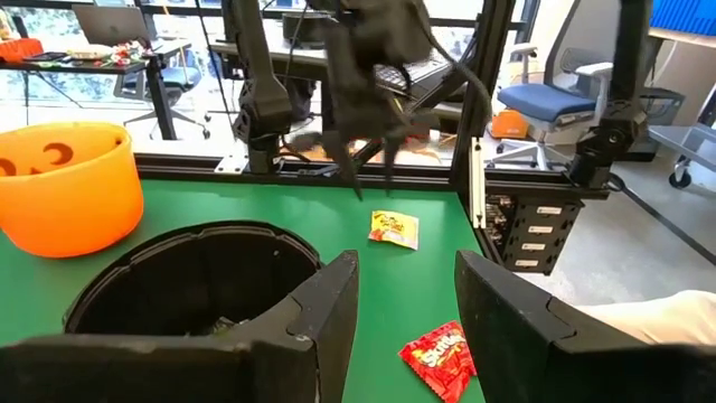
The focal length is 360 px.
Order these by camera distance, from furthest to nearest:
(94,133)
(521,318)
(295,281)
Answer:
(94,133)
(295,281)
(521,318)

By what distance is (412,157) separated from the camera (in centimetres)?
76.6

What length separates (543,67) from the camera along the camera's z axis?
108.74 inches

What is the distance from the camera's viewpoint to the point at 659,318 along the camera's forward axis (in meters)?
0.60

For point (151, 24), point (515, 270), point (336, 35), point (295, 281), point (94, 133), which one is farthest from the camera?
point (151, 24)

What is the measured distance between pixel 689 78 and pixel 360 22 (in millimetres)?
3196

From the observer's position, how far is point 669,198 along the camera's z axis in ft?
7.85

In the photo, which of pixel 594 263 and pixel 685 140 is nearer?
pixel 594 263

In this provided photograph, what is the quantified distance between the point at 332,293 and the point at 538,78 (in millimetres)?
3183

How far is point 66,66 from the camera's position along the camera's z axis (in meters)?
1.61

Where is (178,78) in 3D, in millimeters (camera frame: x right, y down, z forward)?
(-1144, -787, 2249)

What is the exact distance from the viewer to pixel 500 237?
0.71 metres

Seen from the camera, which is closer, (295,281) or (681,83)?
(295,281)

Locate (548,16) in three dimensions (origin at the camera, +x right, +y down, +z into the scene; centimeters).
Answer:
(144.4, -145.4, 276.4)

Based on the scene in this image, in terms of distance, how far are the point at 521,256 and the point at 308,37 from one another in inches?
31.27

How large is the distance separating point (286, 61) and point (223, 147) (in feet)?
1.01

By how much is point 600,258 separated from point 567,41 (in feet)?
5.21

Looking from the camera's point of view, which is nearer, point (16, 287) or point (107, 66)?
point (16, 287)

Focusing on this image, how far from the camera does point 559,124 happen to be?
232.9 centimetres

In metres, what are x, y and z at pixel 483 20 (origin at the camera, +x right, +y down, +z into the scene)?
(0.176, -0.264, 0.516)

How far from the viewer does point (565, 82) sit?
259.6cm

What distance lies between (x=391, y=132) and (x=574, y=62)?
8.877 feet

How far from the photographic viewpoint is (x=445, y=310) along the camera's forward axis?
42.5 cm
